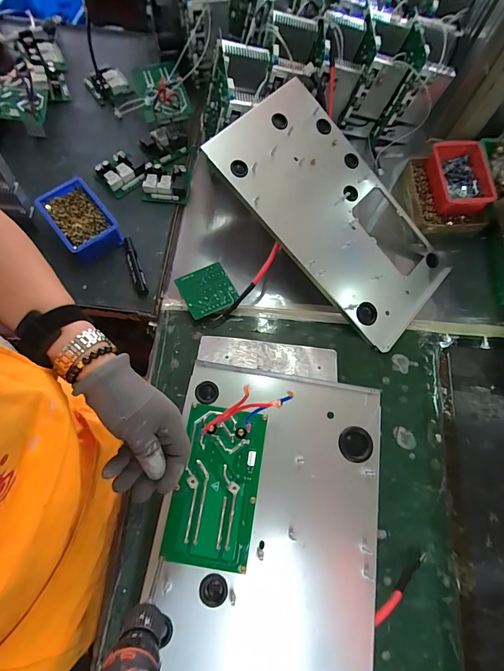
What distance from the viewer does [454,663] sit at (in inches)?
18.98

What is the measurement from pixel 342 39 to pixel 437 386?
2.255 ft

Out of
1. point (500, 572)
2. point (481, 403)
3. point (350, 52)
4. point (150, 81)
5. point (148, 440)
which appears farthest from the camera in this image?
point (150, 81)

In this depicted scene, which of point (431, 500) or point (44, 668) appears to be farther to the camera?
point (431, 500)

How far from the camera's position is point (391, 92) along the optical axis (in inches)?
27.66

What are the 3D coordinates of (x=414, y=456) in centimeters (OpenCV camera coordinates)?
(26.8, 20.0, 56.9)

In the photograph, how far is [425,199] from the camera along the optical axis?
2.368 ft

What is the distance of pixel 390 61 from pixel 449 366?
1.928 feet

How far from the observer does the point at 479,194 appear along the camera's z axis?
0.674m

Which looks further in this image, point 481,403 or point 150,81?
point 150,81

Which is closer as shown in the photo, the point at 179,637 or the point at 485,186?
the point at 179,637

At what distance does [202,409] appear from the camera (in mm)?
433

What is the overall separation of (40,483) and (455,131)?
93.9 cm

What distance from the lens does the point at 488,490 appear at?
22.02 inches

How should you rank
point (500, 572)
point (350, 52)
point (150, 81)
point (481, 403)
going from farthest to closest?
point (150, 81), point (350, 52), point (481, 403), point (500, 572)

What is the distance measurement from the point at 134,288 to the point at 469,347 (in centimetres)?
63.9

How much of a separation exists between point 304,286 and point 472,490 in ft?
1.472

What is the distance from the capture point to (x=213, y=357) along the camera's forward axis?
1.518ft

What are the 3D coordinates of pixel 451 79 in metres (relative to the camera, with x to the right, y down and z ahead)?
(0.396, -0.507, 0.681)

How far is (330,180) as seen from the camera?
2.095 ft

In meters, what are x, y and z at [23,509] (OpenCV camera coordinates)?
(-0.177, 0.135, 0.266)

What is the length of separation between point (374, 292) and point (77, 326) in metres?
0.490

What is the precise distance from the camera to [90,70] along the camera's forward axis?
818 mm
